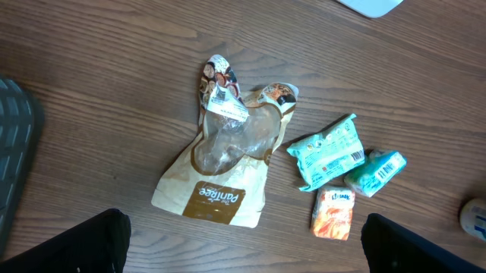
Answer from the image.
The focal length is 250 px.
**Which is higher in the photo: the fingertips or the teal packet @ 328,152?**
In the photo, the teal packet @ 328,152 appears higher than the fingertips.

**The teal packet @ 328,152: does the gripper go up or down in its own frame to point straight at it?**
It's down in the gripper's frame.

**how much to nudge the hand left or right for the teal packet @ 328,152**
Close to 12.0 centimetres right.

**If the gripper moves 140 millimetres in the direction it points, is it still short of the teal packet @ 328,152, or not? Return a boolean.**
true

